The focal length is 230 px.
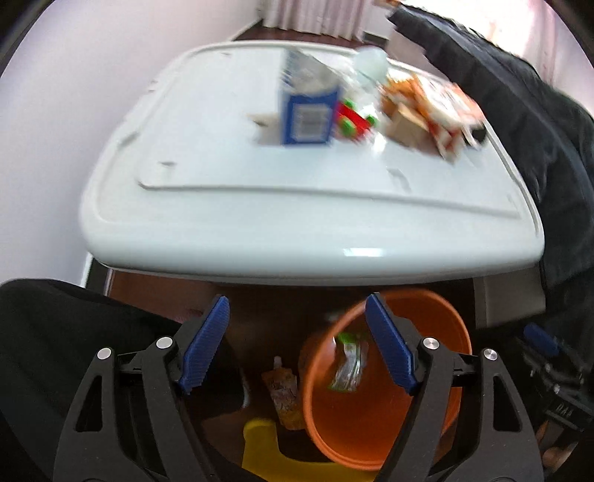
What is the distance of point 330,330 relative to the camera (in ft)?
0.733

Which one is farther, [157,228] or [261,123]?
[261,123]

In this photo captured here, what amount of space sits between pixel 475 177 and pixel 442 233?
0.460 ft

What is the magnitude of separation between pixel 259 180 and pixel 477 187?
10.56 inches

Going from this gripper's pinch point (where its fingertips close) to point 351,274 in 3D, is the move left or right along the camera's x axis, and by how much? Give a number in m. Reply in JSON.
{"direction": "right", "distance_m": 0.039}

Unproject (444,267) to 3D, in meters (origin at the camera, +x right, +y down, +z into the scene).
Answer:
(0.129, 0.023, 0.172)

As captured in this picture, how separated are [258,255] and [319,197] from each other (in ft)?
0.233

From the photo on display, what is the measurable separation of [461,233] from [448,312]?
11.8 centimetres

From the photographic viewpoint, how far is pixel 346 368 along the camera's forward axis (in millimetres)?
384

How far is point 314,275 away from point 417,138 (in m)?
0.195

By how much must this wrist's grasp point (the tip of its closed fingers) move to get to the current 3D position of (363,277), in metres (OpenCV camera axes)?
(0.049, -0.007, 0.036)

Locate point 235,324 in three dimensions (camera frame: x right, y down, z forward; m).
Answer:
(-0.140, 0.186, 0.471)

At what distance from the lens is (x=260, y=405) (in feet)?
1.285

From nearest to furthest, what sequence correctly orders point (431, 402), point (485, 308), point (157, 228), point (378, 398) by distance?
1. point (431, 402)
2. point (157, 228)
3. point (378, 398)
4. point (485, 308)

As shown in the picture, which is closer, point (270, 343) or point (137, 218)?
point (137, 218)

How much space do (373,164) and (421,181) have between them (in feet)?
0.186

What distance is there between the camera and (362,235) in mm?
172

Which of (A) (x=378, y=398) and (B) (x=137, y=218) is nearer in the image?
(B) (x=137, y=218)

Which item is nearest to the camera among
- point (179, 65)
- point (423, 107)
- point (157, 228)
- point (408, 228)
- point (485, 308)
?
point (157, 228)

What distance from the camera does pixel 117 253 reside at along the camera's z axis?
145 millimetres

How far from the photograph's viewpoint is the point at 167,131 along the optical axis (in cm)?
20.1

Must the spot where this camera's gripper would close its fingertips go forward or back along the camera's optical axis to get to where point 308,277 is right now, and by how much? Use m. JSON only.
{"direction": "forward", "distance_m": 0.031}

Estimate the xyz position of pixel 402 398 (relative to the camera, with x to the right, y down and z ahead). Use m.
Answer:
(0.192, 0.291, 0.316)

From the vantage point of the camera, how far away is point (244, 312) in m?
0.484

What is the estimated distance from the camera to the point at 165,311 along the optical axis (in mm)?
466

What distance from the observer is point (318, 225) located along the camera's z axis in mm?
173

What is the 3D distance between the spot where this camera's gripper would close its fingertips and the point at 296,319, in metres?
0.381
